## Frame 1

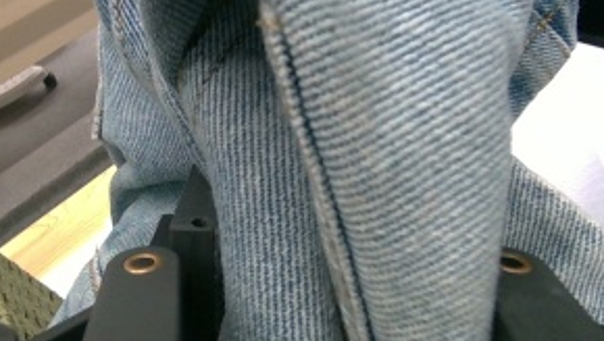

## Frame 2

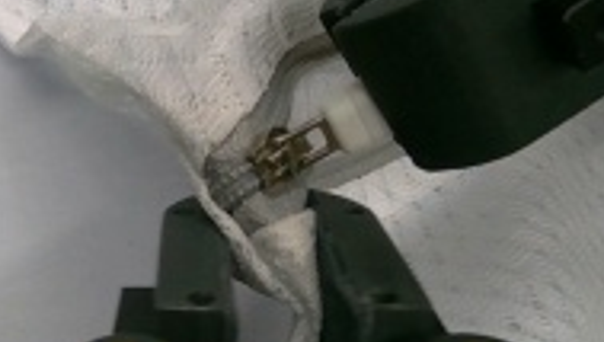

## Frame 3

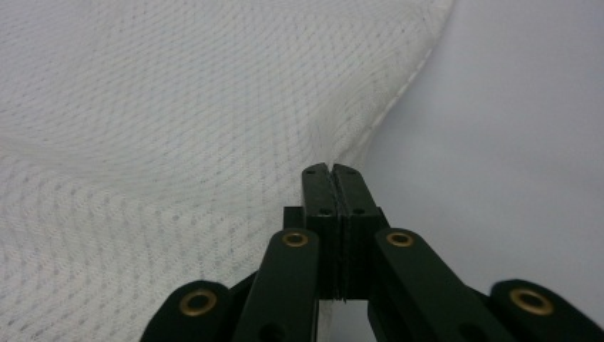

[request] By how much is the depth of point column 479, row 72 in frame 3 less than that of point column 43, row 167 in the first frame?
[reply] 1242 mm.
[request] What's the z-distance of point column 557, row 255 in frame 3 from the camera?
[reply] Roughly 127 mm.
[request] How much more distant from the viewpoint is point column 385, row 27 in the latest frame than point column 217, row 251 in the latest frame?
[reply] Roughly 84 mm.
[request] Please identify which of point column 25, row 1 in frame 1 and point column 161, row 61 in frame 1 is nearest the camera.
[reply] Point column 161, row 61 in frame 1.
